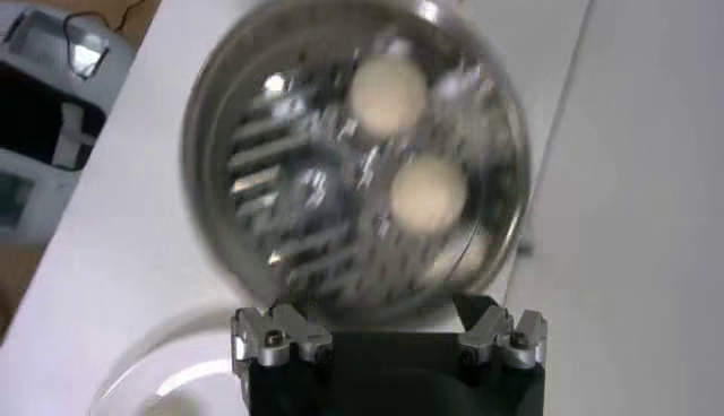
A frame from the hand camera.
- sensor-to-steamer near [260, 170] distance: 359 mm
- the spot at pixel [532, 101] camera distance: 595 mm
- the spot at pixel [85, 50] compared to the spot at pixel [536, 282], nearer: the spot at pixel [536, 282]
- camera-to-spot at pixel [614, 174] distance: 532 mm
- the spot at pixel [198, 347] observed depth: 448 mm
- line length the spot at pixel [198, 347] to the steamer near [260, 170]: 246 mm
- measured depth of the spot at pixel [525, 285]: 553 mm
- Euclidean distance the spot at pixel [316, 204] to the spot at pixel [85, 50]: 959 mm
